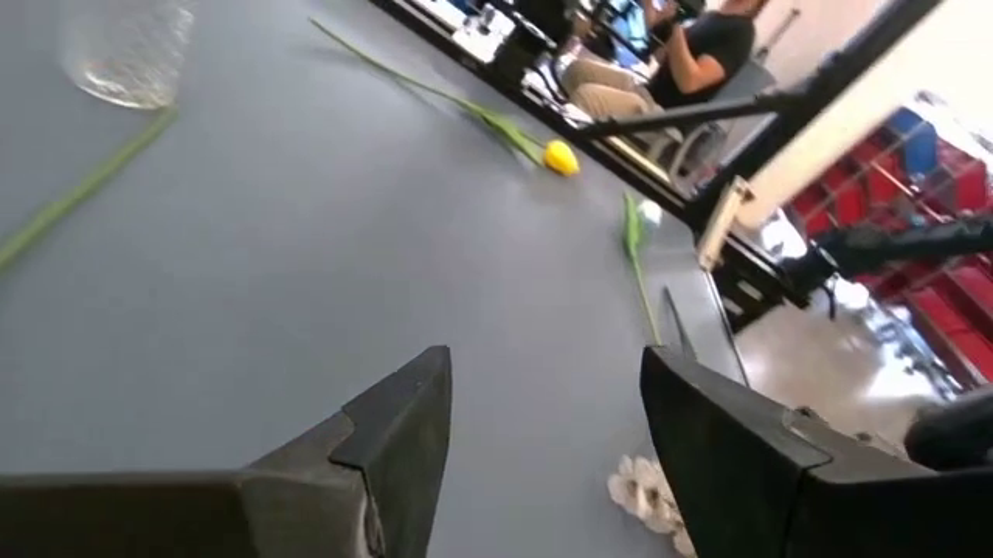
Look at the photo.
**Question:** Shift the hand to face the green stem at (56, 210): how much over and up or down? [meters]
**Answer:** The planar move that aligns the end effector with the green stem at (56, 210) is 0.220 meters to the left and 0.008 meters up.

